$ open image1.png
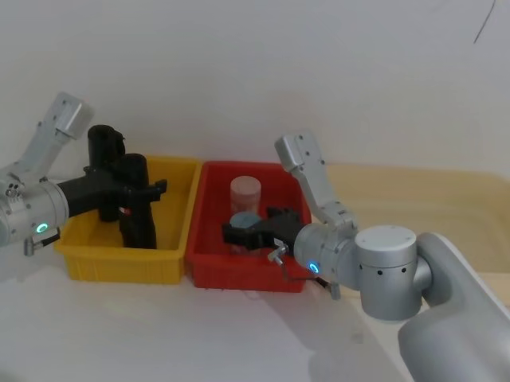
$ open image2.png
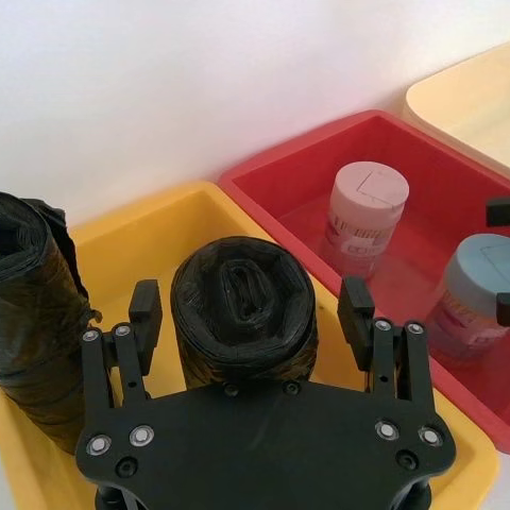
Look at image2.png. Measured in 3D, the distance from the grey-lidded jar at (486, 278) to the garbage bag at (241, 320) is 16.9 centimetres.
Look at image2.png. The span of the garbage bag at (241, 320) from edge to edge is 4.8 centimetres.
